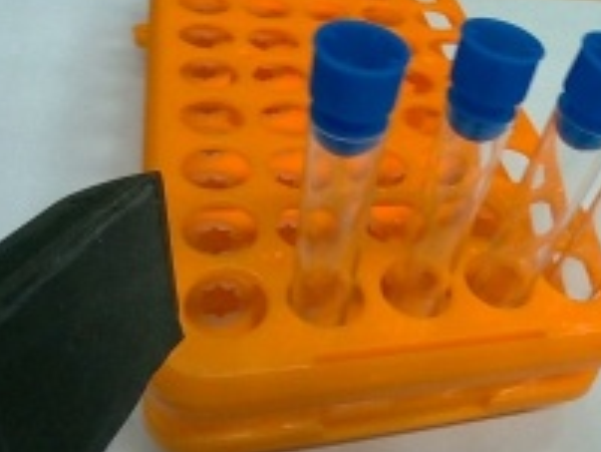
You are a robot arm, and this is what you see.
What's the range from the camera to the point at x=470, y=43? Tell me briefly. It's 11.1 cm away.
Please tell me the depth of the point at x=488, y=139 as seen from the camera. Tell me briefly. The point at x=488, y=139 sits about 12.3 cm away.
Straight-line distance, the point at x=34, y=49 to the point at x=488, y=139? Tell me briefly. My estimate is 23.5 cm.
I need the actual distance from the point at x=470, y=43 to the point at x=195, y=324, not the on-screen one. Tell me briefly. Best guess: 8.6 cm.
Depth estimate for the point at x=539, y=291, please. Tell me briefly. 16.4 cm from the camera.
What distance separates the point at x=186, y=25 from the point at x=225, y=28? Tell me briefly. Roughly 1.3 cm.
